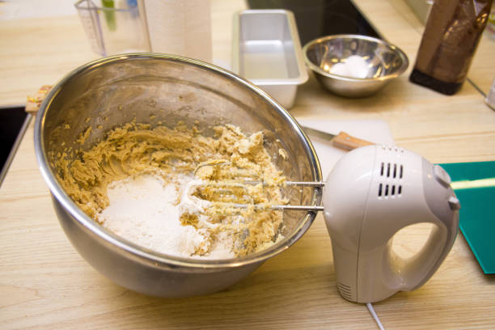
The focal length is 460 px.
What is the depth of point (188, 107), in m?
0.542
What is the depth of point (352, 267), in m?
0.405
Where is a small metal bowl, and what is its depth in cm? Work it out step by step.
Pixel: (348, 47)
Edge pixels: (304, 58), (407, 67)
Size in pixels = √((407 - 304)² + (67 - 58)²) = 103 px
Physical size ≈ 15.9 cm
Distance from the camera = focal length · physical size / size in pixels = 460 · 15.9 / 103 = 71.0 cm
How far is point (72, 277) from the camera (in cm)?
44.0
